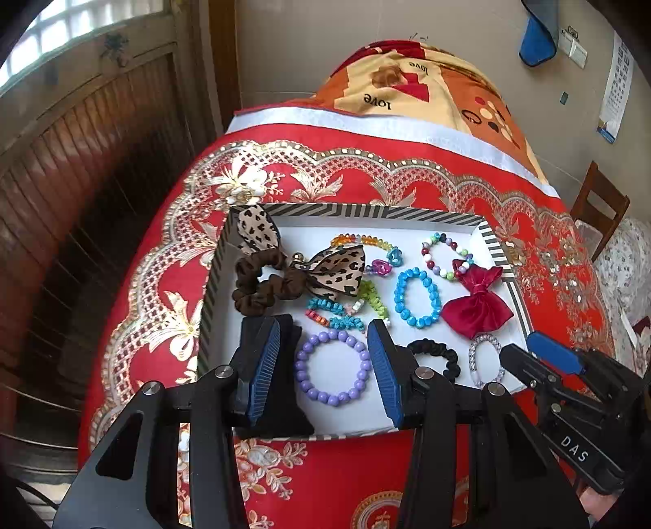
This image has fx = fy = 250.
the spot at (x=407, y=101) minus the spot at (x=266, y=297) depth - 15.5 centimeters
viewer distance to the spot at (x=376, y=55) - 42.3 centimeters
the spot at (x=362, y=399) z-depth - 19.2 centimeters
